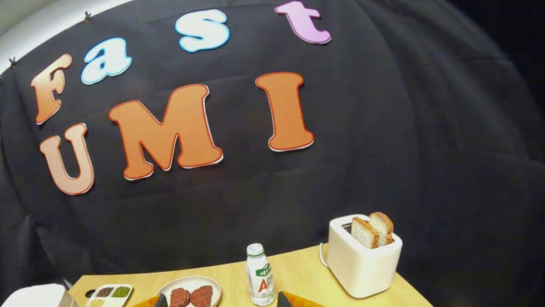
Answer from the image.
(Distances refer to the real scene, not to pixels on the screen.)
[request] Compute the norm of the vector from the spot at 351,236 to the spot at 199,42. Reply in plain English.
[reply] 85.5 cm or so.
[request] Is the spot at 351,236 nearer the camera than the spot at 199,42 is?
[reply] Yes
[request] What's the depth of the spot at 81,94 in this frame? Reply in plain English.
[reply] Approximately 64.1 cm.
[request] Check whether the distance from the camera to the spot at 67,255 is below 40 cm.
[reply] No
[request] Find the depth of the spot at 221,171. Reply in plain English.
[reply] About 75.8 cm.
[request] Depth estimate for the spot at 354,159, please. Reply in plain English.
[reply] Depth: 83.1 cm.
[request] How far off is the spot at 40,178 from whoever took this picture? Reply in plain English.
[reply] Around 60.4 cm.
